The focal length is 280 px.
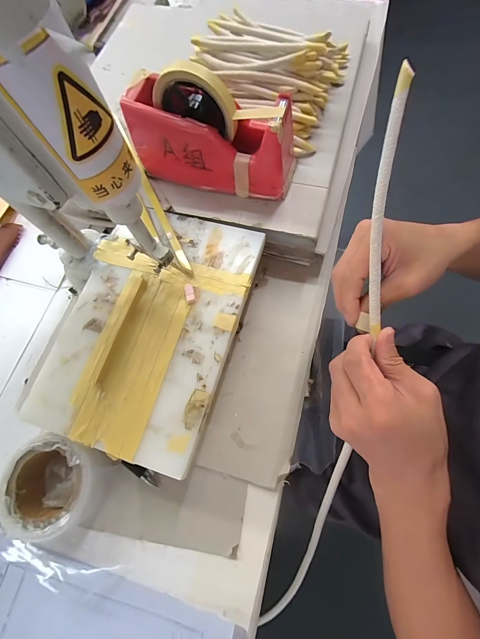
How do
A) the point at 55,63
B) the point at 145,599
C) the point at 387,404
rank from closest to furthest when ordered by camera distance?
1. the point at 55,63
2. the point at 387,404
3. the point at 145,599

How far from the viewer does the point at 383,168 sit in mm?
216

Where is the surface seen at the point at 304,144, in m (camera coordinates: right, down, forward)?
(0.090, -0.239, 0.393)

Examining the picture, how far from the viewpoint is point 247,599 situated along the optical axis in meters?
0.287

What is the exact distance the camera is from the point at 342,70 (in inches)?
17.44

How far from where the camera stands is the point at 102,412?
1.009 feet

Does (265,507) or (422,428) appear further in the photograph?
(265,507)

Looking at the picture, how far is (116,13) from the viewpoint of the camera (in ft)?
2.142

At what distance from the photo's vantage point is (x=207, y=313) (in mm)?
338

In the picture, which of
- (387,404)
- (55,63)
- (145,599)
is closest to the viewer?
(55,63)

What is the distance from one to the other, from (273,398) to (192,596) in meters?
0.223

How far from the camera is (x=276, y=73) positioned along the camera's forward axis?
1.232 feet

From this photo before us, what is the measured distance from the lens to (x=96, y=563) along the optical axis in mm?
308

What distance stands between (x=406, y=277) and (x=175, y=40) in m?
0.642

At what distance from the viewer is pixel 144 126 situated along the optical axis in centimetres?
34.3

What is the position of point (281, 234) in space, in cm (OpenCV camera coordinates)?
(5.5, -10.9, 36.9)

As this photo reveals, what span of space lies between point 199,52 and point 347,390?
501mm

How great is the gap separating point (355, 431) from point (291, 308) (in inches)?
8.21

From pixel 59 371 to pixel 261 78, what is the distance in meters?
0.448

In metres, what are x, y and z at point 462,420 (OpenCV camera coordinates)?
(0.213, 0.097, 0.259)

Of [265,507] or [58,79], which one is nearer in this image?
[58,79]

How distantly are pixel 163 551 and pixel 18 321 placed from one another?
367mm

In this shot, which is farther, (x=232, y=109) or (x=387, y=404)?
(x=232, y=109)
